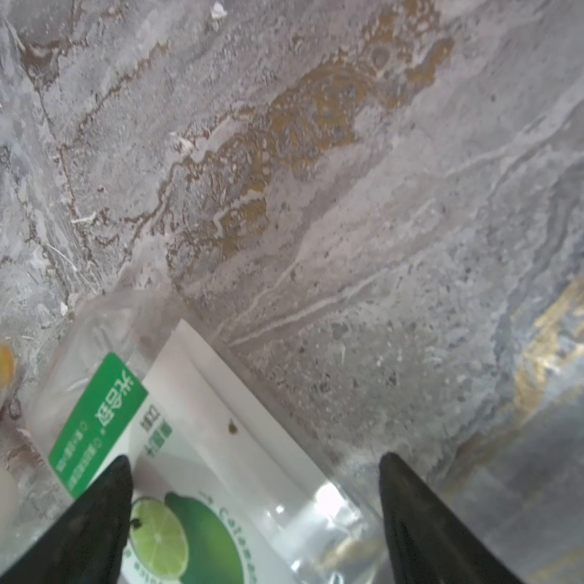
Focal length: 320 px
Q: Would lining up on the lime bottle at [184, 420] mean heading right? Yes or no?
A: No
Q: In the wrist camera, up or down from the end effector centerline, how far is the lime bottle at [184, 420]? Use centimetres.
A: up 1.9
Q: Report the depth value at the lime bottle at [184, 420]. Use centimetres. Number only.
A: 8.7
